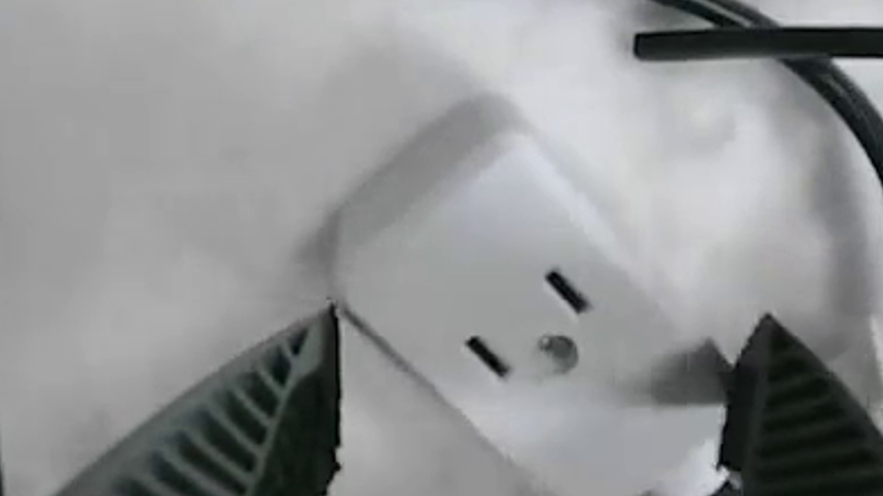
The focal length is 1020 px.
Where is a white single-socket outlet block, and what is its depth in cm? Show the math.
Position in the image: (489, 278)
Edge pixels: (383, 165), (669, 472)
Apparent span = √((669 - 383)² + (472 - 165)²) = 420 px
True span ≈ 5.5 cm
Distance from the camera = focal length × true span / apparent span = 1020 × 5.5 / 420 = 13.4 cm
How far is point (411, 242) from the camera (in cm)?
12.0
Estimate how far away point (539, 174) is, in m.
0.118
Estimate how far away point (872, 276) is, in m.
0.124
